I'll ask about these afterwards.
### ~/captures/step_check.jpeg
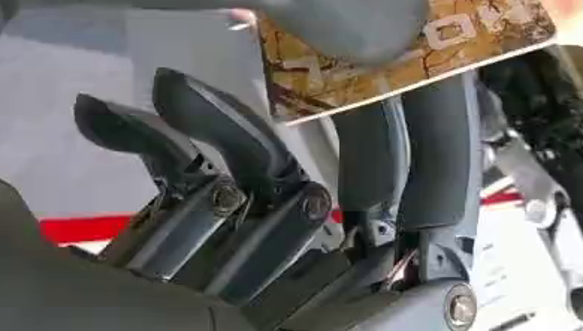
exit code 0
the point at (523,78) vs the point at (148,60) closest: The point at (148,60).
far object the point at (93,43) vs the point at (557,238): The point at (93,43).
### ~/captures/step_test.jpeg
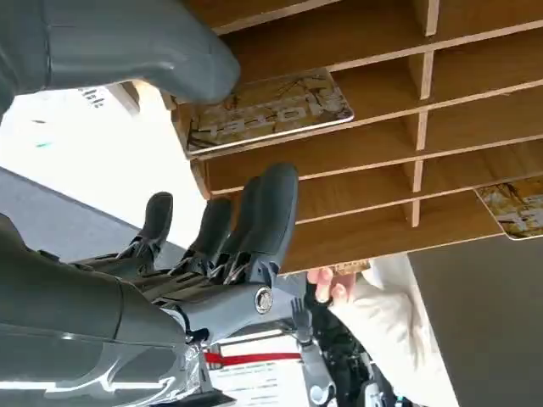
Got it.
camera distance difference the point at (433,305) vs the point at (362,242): 0.10 metres.
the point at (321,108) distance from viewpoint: 0.12 metres.
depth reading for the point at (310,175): 0.17 metres.
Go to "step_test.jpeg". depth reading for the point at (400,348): 0.77 metres.
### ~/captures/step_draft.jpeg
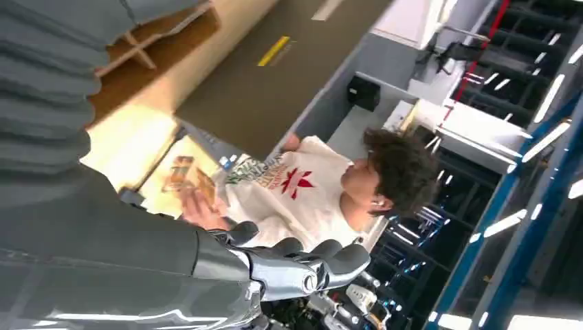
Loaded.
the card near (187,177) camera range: 0.64 metres.
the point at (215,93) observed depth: 0.48 metres.
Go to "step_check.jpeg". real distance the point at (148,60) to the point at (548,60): 1.23 metres.
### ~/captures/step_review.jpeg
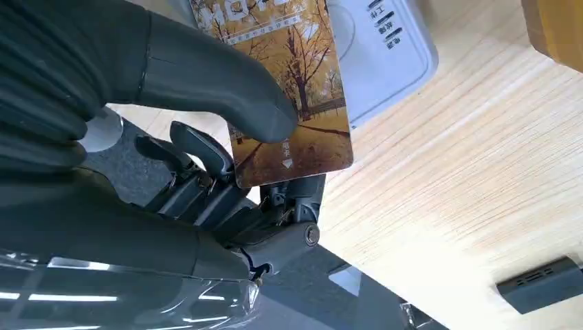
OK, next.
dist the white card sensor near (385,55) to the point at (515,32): 0.08 metres.
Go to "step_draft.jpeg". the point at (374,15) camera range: 0.44 metres.
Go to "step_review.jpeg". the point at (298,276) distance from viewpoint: 1.60 metres.
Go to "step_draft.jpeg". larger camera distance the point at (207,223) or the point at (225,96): The point at (207,223).
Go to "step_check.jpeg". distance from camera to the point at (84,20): 2.07 metres.
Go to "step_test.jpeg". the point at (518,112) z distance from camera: 0.17 metres.
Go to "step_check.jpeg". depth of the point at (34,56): 2.09 metres.
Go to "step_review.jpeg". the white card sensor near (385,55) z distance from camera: 0.14 metres.
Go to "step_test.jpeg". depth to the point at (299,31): 0.14 metres.
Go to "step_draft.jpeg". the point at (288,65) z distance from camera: 0.45 metres.
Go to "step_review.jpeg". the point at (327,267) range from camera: 1.54 metres.
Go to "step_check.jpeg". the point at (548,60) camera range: 1.99 metres.
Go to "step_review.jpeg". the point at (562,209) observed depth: 0.24 metres.
